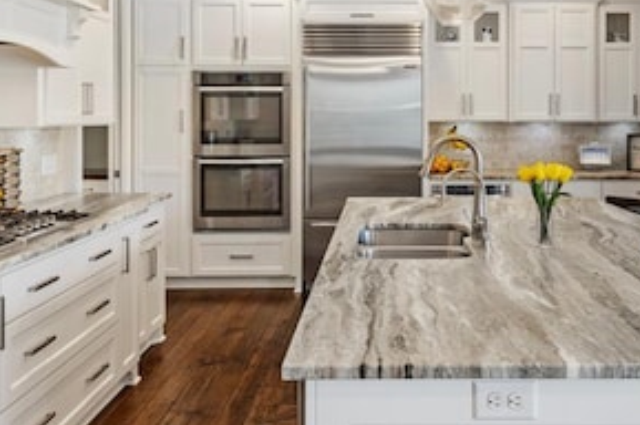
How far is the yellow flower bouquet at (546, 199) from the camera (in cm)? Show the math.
Endpoints: (545, 161), (545, 242)
True size ~ 30.1 cm
Size in pixels = 242 - 161 = 81 px
Focal length ~ 680 px
Distance from the camera = focal length * true size / size in pixels = 680 * 30.1 / 81 = 252.7 cm
